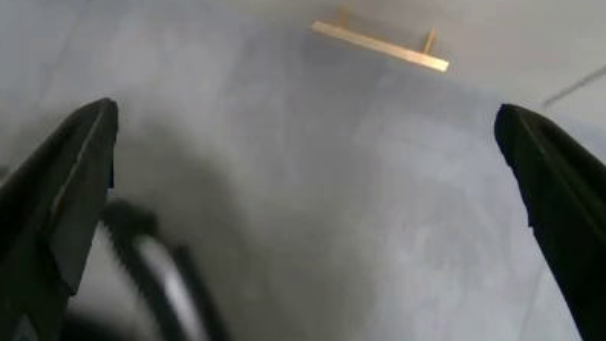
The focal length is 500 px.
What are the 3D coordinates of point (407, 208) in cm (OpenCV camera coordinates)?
(14.2, 5.0, 70.4)

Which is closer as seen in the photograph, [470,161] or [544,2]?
[544,2]

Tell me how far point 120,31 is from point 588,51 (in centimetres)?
62.5

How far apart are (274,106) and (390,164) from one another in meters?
0.184

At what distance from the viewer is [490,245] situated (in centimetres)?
69.6

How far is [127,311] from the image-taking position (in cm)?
72.4

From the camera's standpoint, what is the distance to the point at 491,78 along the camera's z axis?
0.558 meters

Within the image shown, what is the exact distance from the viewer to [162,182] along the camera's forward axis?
28.69 inches

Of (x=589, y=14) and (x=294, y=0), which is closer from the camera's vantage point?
(x=589, y=14)

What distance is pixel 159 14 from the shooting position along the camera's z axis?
0.746m

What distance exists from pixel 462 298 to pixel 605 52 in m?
0.387

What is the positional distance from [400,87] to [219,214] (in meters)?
0.315

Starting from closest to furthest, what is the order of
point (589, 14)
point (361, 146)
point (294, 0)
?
point (589, 14) < point (294, 0) < point (361, 146)

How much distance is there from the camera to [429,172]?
0.706 m

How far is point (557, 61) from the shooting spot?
467 millimetres

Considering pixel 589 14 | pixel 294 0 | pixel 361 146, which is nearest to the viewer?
pixel 589 14

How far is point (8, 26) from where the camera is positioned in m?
0.767

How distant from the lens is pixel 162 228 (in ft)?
2.400

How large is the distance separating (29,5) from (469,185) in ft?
2.388

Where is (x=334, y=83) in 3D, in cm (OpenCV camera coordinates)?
(4.4, -12.7, 72.0)

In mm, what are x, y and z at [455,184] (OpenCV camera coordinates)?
(206, 17, 703)

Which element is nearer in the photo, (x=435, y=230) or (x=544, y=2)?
(x=544, y=2)

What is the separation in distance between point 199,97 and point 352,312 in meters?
0.376
